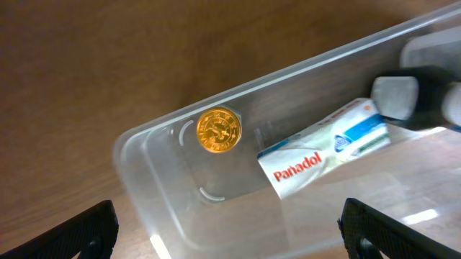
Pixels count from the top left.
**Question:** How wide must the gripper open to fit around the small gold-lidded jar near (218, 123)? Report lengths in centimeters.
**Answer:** Approximately 4.0 cm.

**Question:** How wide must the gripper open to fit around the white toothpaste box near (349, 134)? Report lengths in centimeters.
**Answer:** Approximately 4.7 cm.

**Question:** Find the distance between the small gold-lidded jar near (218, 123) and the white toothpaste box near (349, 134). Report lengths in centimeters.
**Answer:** Approximately 12.5 cm.

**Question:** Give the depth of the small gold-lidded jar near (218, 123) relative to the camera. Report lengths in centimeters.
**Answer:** Approximately 20.6 cm.

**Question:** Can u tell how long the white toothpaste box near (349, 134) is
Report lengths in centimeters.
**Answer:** Approximately 12.1 cm.

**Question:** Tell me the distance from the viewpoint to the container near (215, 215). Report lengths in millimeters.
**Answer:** Approximately 284 mm.

